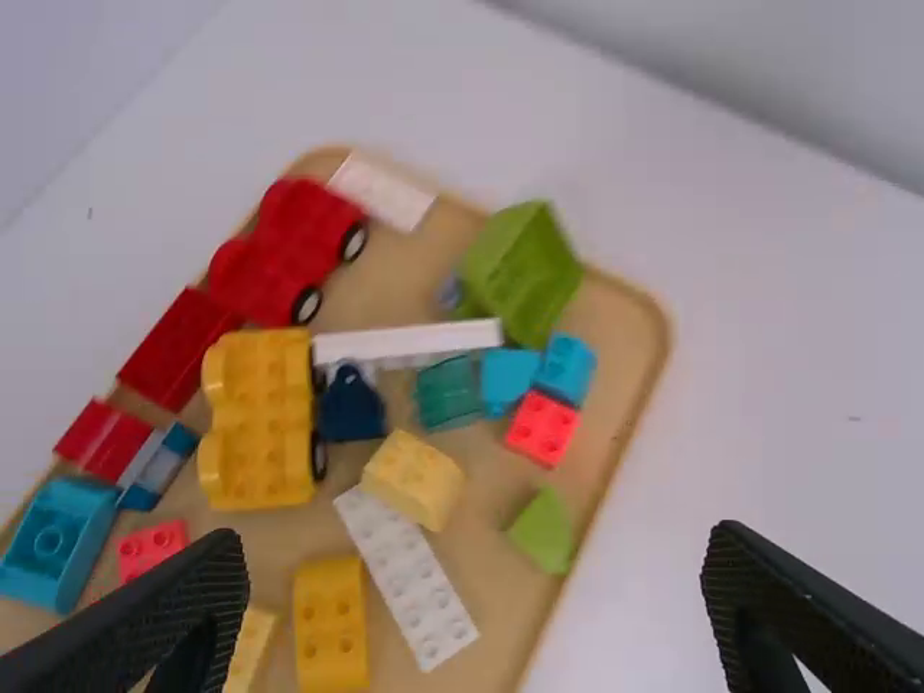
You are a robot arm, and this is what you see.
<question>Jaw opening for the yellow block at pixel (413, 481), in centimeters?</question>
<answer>5.0 centimeters</answer>
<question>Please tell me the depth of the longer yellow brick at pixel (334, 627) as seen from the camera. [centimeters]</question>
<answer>27.2 centimeters</answer>
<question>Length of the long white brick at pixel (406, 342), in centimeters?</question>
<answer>10.0 centimeters</answer>
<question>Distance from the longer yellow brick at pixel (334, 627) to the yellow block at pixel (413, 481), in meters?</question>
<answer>0.079 meters</answer>
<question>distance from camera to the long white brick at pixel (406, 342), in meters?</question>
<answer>0.300 meters</answer>
